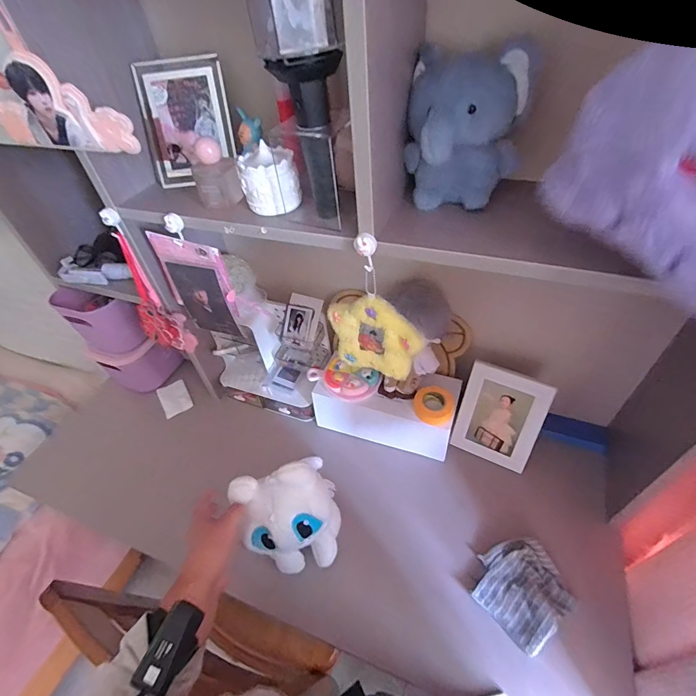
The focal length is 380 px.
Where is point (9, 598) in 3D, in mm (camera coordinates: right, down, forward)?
(-782, 577, 886)

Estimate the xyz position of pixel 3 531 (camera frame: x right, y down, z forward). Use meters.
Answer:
(-0.862, 0.459, 0.960)

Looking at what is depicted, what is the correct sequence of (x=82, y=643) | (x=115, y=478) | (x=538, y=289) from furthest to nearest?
(x=115, y=478) > (x=538, y=289) > (x=82, y=643)

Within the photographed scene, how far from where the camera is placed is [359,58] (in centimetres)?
32.6

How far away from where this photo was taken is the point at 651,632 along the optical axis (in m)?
0.54

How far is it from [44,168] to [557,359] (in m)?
1.08

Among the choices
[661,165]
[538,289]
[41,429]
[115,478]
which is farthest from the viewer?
[115,478]

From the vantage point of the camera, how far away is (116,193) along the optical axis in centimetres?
58.3

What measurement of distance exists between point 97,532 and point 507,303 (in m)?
1.28

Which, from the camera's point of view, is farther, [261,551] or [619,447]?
[619,447]

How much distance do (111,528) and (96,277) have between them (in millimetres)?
829

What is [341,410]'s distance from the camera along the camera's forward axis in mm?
798

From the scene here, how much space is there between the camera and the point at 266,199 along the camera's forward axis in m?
0.50

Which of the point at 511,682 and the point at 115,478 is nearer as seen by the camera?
the point at 511,682

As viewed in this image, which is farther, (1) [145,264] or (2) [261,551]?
(1) [145,264]

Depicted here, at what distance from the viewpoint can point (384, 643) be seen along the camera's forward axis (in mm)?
588

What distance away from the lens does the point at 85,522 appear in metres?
1.12

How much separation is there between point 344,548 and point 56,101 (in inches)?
30.22

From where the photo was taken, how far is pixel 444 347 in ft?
2.49

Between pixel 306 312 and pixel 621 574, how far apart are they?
2.338 feet

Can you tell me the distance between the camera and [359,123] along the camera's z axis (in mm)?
362

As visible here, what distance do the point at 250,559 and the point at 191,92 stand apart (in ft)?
2.43

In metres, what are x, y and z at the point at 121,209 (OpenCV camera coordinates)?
(-0.344, -0.210, 0.583)
